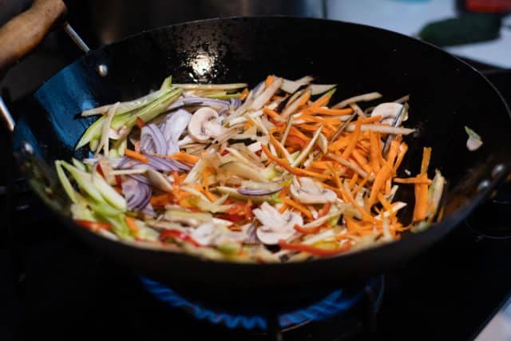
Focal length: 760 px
Query: 1cm of clearance, enough for the sliced mushroom @ (275, 224)?
Options: Yes | No
Result: No
